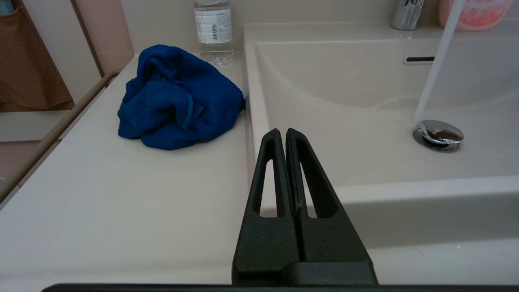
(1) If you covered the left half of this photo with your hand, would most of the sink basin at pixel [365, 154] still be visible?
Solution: yes
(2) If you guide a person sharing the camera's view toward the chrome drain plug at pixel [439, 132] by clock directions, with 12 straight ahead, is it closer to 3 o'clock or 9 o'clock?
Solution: 3 o'clock
